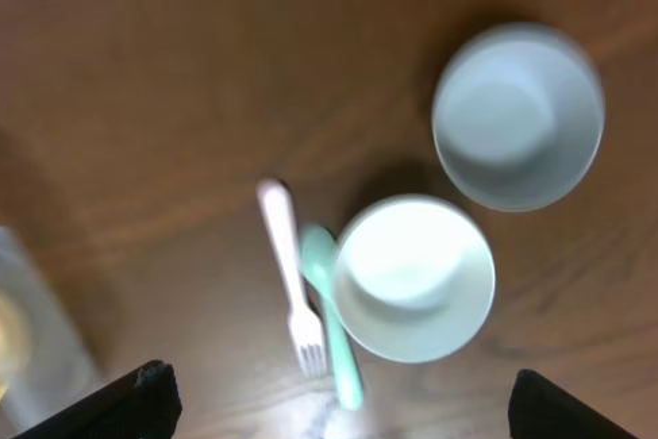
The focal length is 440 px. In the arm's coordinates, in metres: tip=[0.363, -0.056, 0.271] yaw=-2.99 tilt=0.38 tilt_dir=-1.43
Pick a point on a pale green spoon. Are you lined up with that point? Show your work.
Pale green spoon: pixel (316, 241)
Where the gripper would land: (338, 269)
Offset right in the picture: about -0.018 m
Offset up in the picture: about 0.022 m
Picture right, in the arm's axes = (cos(yaw), sin(yaw)) = (cos(-2.99), sin(-2.99)) = (-0.989, -0.151)
Picture up, in the arm's axes = (-sin(yaw), cos(yaw)) = (0.151, -0.989)
Move = offset right * picture right + offset up * picture up = -0.018 * (-0.989, -0.151) + 0.022 * (0.151, -0.989) = (0.021, -0.019) m
Target = tip + move = (0.363, -0.056) + (0.021, -0.019) = (0.384, -0.075) m
Distance to move = sqrt(0.021^2 + (-0.019)^2) = 0.028 m
Lined up (within 0.02 m)? 0.028 >= 0.02, so no
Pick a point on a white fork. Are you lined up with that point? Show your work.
White fork: pixel (274, 196)
Where the gripper would land: (338, 269)
Offset right in the picture: about -0.052 m
Offset up in the picture: about 0.057 m
Picture right, in the arm's axes = (cos(yaw), sin(yaw)) = (cos(-2.99), sin(-2.99)) = (-0.989, -0.151)
Picture up, in the arm's axes = (-sin(yaw), cos(yaw)) = (0.151, -0.989)
Move = offset right * picture right + offset up * picture up = -0.052 * (-0.989, -0.151) + 0.057 * (0.151, -0.989) = (0.060, -0.049) m
Target = tip + move = (0.363, -0.056) + (0.060, -0.049) = (0.423, -0.105) m
Distance to move = sqrt(0.060^2 + (-0.049)^2) = 0.077 m
Lined up (within 0.02 m)? 0.077 >= 0.02, so no
